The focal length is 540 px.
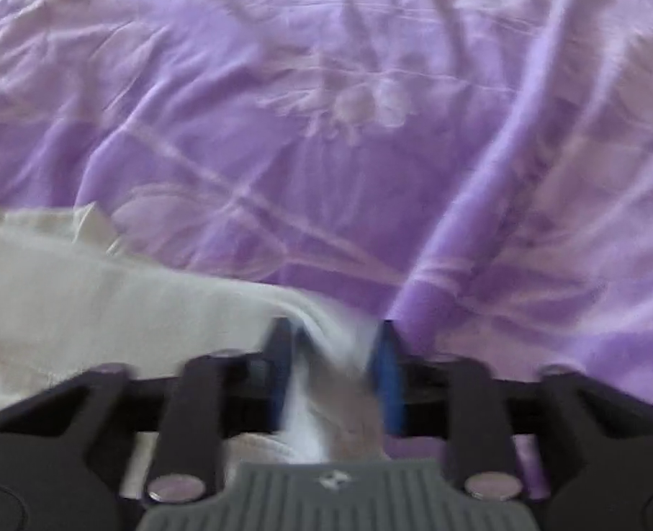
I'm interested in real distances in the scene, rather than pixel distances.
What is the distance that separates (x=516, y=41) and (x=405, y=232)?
167 millimetres

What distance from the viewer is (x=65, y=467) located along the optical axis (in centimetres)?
6.0

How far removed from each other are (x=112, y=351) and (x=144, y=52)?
20.3 centimetres

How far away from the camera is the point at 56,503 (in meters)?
0.053

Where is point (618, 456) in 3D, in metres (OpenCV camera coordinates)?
(0.038, 0.026, 0.060)

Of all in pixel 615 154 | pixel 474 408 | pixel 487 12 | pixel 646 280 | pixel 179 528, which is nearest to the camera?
pixel 179 528

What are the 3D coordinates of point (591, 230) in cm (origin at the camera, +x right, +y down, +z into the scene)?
(12.1, -1.3, 22.6)

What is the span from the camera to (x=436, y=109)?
0.861 feet

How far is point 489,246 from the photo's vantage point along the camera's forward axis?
0.221 m

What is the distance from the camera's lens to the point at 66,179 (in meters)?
0.238

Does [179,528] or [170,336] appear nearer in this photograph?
[179,528]

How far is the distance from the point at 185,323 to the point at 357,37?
0.211 metres

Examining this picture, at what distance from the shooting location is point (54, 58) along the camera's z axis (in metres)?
0.281

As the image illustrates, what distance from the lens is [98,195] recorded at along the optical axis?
0.759 feet

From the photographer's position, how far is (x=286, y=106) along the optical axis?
0.260 m

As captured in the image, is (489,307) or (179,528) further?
(489,307)

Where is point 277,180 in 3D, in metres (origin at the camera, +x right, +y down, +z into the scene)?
(-0.022, -0.037, 0.236)

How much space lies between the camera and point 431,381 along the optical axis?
9.5cm

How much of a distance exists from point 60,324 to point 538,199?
20.5 centimetres

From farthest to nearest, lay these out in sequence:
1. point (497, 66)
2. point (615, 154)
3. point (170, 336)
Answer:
1. point (497, 66)
2. point (615, 154)
3. point (170, 336)

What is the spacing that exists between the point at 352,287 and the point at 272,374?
0.384 feet

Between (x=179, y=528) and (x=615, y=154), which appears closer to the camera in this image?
(x=179, y=528)

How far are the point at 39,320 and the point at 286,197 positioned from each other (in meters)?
0.116
